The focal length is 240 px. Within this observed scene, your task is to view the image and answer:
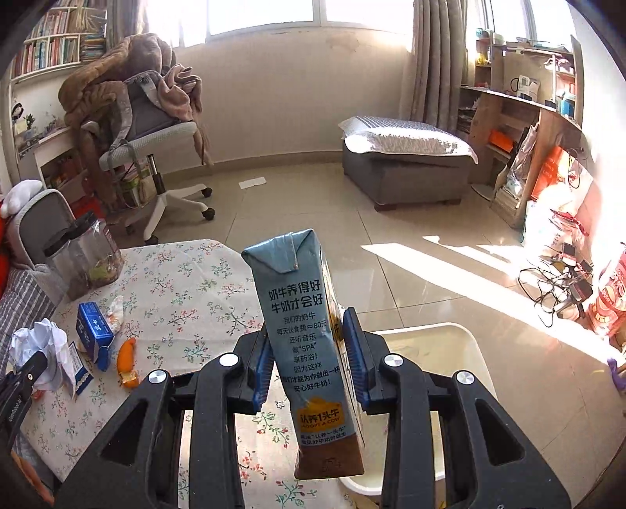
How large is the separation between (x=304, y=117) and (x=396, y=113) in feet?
2.184

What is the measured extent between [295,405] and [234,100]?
5.966 feet

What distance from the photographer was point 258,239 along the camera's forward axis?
973mm

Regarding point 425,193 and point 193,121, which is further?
point 425,193

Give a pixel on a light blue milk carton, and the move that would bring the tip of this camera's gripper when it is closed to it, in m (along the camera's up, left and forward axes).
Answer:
[304,325], offset (0.011, 0.004, -0.043)

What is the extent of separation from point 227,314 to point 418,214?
1009 mm

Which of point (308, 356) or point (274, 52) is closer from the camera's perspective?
point (308, 356)

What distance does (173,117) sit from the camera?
2.649ft

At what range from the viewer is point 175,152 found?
155.7cm

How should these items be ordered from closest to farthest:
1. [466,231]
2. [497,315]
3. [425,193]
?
[497,315] → [466,231] → [425,193]

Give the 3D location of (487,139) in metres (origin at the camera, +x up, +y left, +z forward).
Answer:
(0.808, -1.208, 1.204)

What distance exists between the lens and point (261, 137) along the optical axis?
157.9 cm

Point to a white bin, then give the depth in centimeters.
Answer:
(465, 352), 29.3 centimeters

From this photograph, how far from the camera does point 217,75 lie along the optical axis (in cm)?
123.8

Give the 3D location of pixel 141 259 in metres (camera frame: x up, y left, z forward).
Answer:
(-0.008, 0.416, 0.479)

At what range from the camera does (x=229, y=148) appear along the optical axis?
1.603m

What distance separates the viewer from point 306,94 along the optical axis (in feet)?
4.564

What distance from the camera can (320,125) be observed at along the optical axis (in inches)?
60.73

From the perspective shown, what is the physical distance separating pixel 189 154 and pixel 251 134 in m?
0.528
